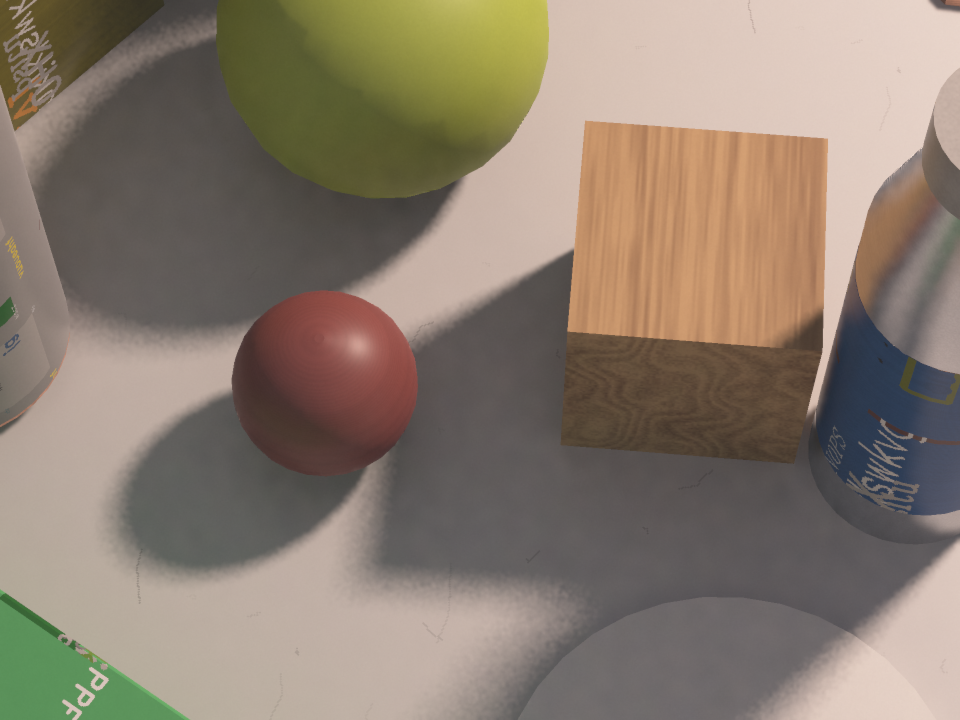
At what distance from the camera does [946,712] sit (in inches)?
19.81

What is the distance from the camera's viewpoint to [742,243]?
498 millimetres

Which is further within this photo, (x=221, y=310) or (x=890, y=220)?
(x=221, y=310)

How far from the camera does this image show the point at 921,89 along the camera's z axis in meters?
0.58

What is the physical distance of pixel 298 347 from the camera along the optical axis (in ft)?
1.64

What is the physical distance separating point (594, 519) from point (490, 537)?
0.02 m

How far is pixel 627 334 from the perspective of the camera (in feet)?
1.60

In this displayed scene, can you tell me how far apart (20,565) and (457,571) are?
94 millimetres

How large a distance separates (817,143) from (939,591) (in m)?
0.10

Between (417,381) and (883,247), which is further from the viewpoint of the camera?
(417,381)

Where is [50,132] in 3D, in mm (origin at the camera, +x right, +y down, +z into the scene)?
(-102, -54, 573)

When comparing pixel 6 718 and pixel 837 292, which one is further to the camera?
pixel 837 292

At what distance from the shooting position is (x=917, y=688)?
50.6 cm

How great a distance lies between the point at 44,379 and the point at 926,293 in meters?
0.20

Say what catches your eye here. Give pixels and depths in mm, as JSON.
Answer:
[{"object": "block", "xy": [695, 291], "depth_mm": 492}]

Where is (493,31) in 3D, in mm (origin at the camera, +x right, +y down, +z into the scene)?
(3, -70, 517)

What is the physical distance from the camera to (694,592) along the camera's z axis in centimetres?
51.6

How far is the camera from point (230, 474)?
20.86 inches
